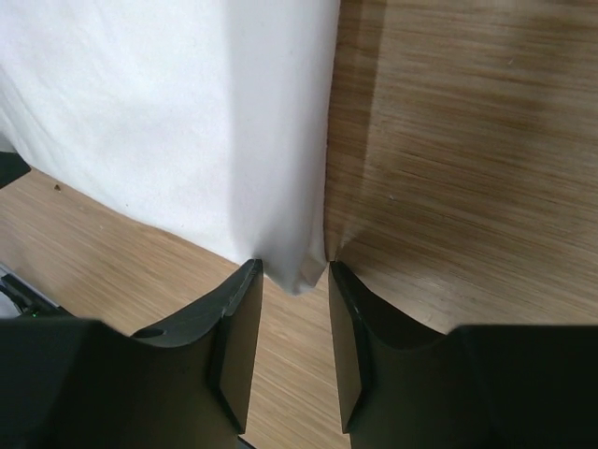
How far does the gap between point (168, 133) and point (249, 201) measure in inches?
1.64

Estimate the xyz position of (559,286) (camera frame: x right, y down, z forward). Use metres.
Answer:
(0.076, 0.018, 0.106)

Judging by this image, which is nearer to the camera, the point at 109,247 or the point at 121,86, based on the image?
the point at 121,86

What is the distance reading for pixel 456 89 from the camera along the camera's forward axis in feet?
0.309

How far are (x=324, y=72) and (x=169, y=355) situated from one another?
0.086m

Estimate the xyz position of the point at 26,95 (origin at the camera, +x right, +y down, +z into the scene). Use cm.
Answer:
(-12.7, -6.0, 16.8)

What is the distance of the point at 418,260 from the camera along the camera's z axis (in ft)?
0.420

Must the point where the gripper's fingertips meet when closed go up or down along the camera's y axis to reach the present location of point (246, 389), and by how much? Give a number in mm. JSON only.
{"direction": "down", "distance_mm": 31}

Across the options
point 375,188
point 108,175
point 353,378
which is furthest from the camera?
point 108,175

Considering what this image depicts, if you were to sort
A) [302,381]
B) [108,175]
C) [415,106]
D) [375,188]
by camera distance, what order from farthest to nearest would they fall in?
[302,381]
[108,175]
[375,188]
[415,106]

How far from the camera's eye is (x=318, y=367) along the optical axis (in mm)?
199

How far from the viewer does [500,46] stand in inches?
3.33

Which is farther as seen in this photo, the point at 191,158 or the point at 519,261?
the point at 191,158

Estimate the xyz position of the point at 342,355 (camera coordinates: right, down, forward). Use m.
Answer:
(0.012, 0.037, 0.104)

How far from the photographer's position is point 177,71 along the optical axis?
0.124 metres

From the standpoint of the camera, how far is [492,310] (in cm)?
12.1

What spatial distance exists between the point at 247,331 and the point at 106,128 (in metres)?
0.112

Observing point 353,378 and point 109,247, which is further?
point 109,247

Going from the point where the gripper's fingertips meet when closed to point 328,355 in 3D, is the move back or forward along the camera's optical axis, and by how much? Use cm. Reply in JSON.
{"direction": "forward", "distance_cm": 3.9}

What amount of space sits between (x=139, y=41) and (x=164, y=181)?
0.178 feet

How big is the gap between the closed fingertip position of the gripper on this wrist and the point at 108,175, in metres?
0.098

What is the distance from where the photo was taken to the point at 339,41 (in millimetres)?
104

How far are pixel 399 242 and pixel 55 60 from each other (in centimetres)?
15.8

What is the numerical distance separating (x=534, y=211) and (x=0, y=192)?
0.426 metres

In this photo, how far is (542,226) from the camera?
0.328ft

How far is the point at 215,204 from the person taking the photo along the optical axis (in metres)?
0.149

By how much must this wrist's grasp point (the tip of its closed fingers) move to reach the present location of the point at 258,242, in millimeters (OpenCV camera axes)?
(-14, -10, -2)
